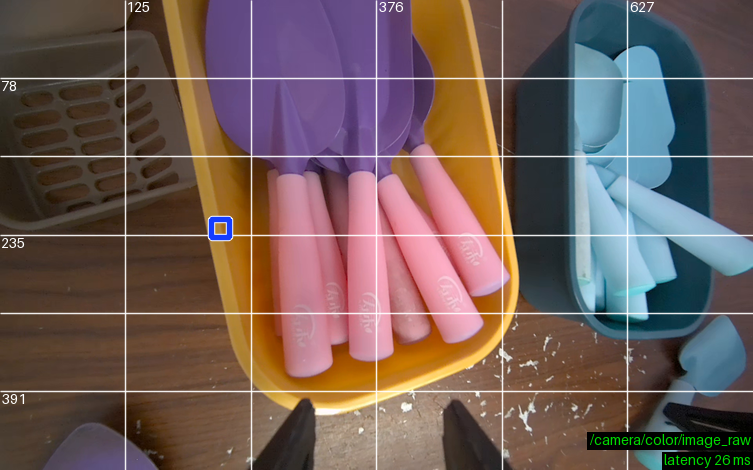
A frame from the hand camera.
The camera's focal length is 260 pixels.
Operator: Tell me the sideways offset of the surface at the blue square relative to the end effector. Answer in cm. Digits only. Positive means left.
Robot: 7.2
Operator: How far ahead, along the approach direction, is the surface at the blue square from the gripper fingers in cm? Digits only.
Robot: 4.9
